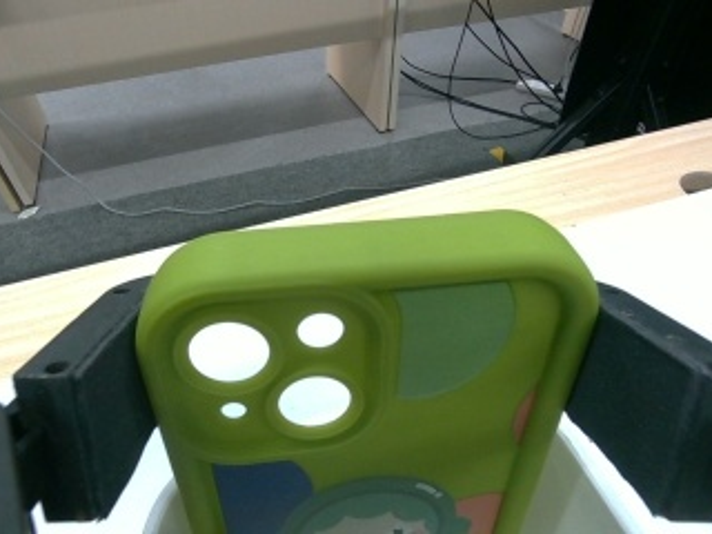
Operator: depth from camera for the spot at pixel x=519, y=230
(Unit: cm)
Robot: 8.2 centimetres.
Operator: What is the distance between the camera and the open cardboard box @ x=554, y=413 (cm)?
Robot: I'd need a view that shows the open cardboard box, and this one doesn't.
